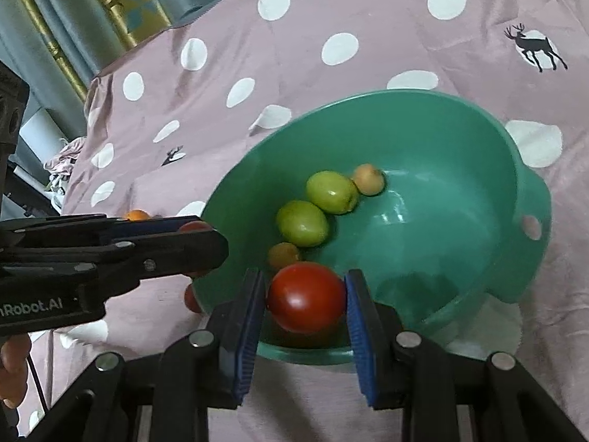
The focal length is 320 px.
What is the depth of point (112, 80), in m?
0.670
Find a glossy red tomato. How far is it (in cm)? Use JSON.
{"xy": [305, 296], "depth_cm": 10.5}
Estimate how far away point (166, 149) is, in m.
0.565
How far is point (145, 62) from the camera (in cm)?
63.6
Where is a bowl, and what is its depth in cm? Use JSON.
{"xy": [456, 230], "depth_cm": 20.8}
